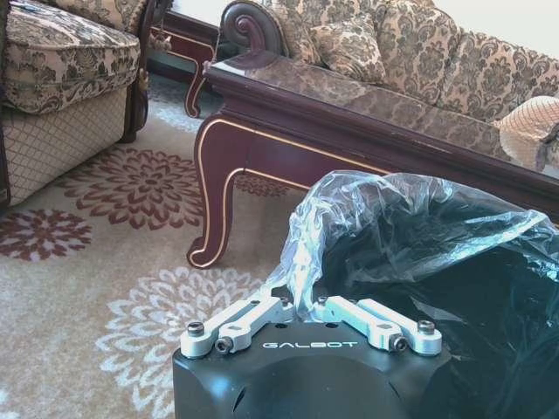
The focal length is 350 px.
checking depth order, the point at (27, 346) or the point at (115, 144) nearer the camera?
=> the point at (27, 346)
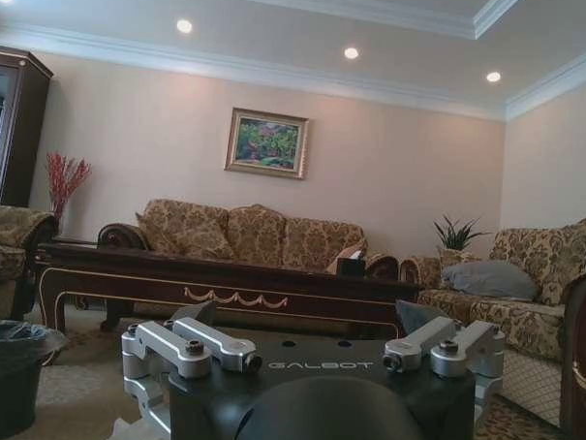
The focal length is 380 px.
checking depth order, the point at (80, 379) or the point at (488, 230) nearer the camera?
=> the point at (80, 379)
